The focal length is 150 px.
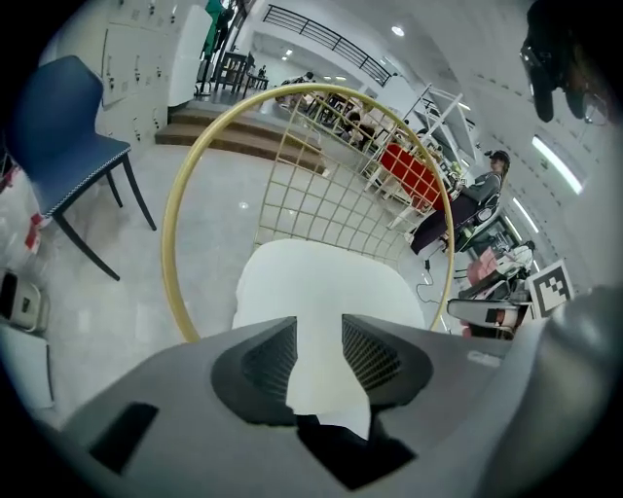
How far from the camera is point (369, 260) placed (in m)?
0.351

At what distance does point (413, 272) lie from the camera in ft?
4.411

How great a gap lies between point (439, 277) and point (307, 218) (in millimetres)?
1977

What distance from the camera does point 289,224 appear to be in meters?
0.956

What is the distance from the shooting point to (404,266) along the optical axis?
1.325 metres

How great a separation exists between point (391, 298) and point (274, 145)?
1684mm

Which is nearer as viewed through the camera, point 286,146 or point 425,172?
point 425,172

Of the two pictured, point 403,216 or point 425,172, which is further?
point 403,216

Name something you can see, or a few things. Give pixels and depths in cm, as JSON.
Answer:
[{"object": "cushion", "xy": [321, 288], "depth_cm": 24.3}]

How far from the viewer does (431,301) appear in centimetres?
123.6

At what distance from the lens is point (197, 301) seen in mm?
483

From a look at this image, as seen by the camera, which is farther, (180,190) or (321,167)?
(321,167)

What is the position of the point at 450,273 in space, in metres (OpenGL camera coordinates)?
(0.356, -0.072, -0.303)

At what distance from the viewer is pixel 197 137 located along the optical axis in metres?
0.914

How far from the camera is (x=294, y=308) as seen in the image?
0.199 meters

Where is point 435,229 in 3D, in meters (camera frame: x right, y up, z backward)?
(1.399, 0.204, -1.420)

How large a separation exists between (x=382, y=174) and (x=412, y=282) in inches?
66.96

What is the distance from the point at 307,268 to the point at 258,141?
1.589 metres
